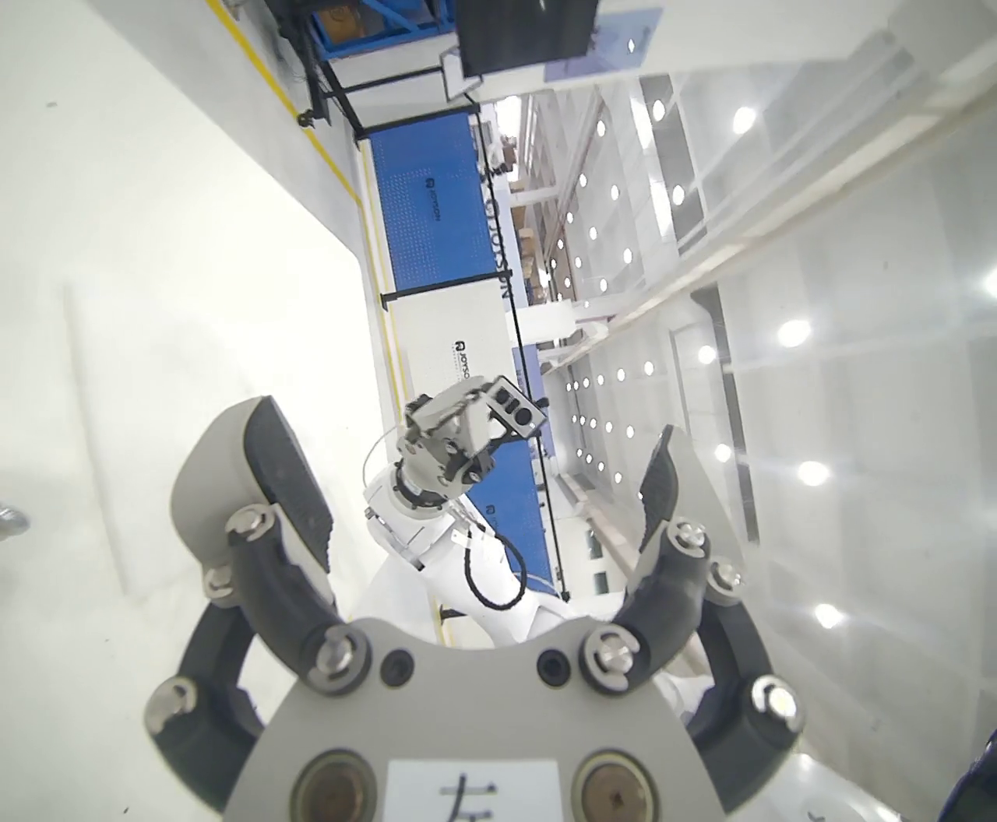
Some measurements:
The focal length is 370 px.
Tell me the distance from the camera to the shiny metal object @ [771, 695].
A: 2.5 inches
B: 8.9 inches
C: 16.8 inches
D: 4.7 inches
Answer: A
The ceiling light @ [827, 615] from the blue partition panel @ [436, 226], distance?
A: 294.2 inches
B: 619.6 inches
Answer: A
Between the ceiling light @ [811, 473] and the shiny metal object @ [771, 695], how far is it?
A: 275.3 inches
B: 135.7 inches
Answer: A
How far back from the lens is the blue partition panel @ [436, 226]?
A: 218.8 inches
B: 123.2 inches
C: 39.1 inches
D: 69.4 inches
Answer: B
